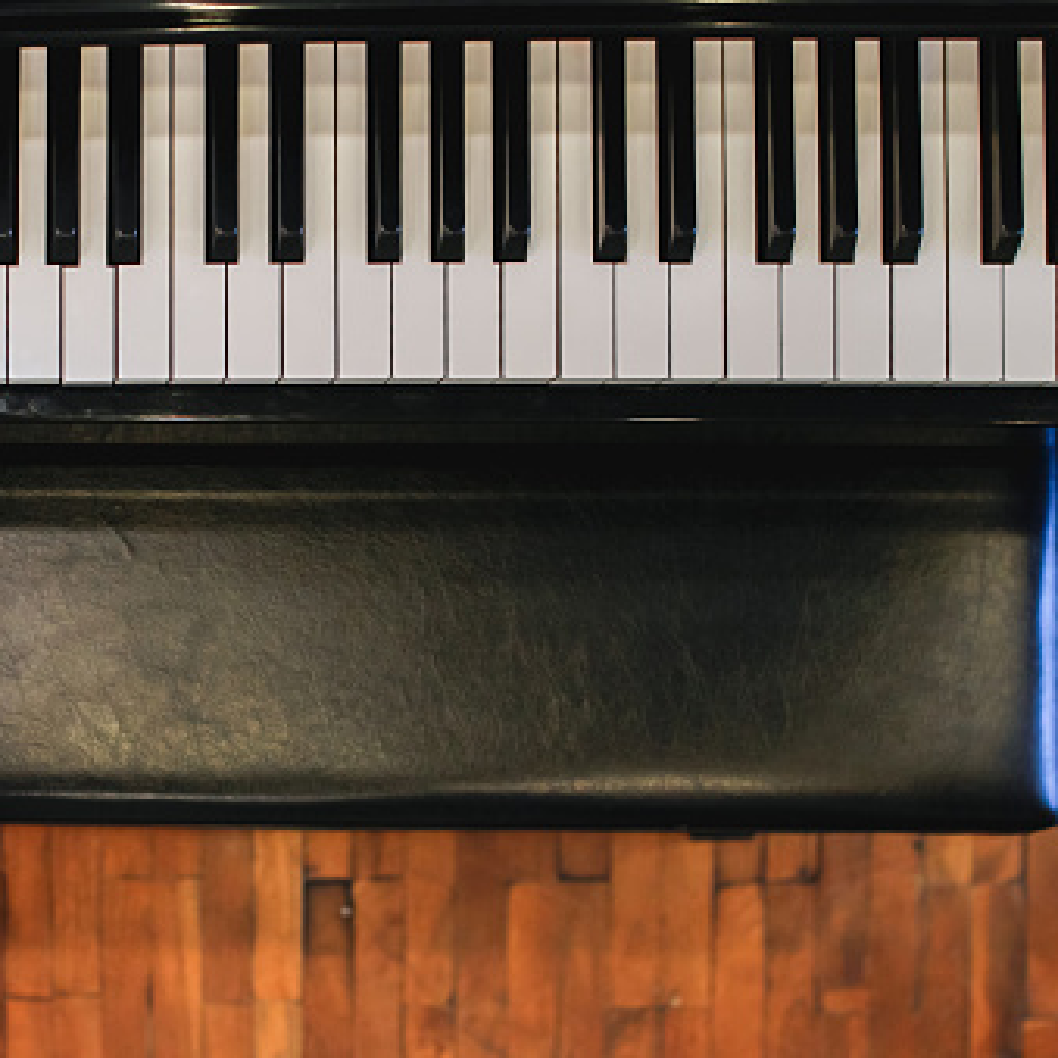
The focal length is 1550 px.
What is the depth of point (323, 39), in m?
0.679
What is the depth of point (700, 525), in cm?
76.9
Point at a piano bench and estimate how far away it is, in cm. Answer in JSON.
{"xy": [401, 638], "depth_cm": 77.5}
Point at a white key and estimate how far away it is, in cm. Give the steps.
Location: (869, 263)
Edge pixels: (862, 379), (869, 42)
Span in the image = √((869 - 862)² + (379 - 42)²) = 337 px
Physical span ≈ 15.1 cm
Depth = focal length × physical span / span in the image = 1550 × 15.1 / 337 = 69.5 cm
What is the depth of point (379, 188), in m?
0.687
